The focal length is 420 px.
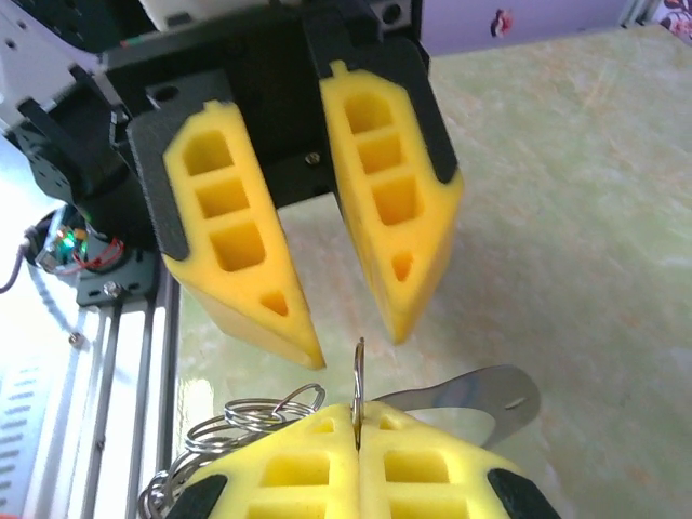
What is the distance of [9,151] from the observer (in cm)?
52.3

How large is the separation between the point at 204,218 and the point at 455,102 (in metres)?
0.510

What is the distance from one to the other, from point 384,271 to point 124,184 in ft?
1.154

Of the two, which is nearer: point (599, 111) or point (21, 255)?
point (21, 255)

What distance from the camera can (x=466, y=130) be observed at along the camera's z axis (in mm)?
502

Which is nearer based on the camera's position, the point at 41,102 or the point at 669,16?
the point at 41,102

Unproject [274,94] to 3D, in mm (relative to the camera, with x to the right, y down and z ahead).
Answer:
(-22, -49, 124)

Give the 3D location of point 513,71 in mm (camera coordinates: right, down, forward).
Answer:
(224, -257, 571)

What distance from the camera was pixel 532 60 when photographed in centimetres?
58.7

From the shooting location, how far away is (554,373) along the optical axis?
1.072 feet

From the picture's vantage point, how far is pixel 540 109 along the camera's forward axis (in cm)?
52.1

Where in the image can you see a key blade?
[476, 395]

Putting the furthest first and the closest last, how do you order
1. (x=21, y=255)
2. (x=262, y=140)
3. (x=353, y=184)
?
1. (x=21, y=255)
2. (x=262, y=140)
3. (x=353, y=184)

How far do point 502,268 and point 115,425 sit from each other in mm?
347

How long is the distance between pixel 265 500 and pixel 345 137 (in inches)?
2.95

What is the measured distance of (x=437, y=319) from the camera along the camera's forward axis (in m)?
0.359

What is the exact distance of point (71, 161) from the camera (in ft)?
1.039

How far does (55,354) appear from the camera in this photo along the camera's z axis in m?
0.353

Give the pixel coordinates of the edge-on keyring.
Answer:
(358, 373)
